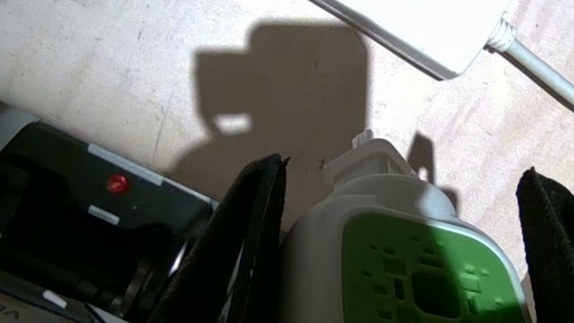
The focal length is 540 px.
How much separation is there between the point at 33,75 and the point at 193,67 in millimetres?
65

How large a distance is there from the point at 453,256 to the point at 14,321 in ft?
1.387

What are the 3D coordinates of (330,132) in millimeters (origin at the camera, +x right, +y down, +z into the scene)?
(19, -13, 240)

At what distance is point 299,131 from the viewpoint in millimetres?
240

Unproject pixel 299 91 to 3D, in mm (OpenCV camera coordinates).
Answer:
(6, -30, 236)

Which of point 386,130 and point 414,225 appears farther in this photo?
point 386,130

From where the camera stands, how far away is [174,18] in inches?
9.07

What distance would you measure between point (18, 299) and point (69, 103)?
28.8 centimetres

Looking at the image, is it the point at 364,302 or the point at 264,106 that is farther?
the point at 264,106

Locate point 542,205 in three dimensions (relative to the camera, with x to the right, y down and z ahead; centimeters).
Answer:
(5.2, 0.9, 10.5)

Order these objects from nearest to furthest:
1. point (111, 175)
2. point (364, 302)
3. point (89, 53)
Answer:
point (364, 302) → point (89, 53) → point (111, 175)

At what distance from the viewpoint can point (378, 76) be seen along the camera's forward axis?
9.24 inches

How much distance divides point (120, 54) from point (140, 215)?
1.971 feet

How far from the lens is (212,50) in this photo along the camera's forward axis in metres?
0.233

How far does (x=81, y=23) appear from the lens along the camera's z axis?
23.1cm

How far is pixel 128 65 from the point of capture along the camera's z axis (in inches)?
9.22

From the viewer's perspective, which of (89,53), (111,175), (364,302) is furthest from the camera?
(111,175)

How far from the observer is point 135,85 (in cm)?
23.6

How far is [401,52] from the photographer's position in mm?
222

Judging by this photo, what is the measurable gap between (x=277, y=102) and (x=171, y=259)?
63.1 cm

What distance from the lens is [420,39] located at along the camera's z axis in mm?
205

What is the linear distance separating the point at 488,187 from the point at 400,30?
0.290 ft

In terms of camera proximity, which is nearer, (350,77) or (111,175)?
(350,77)
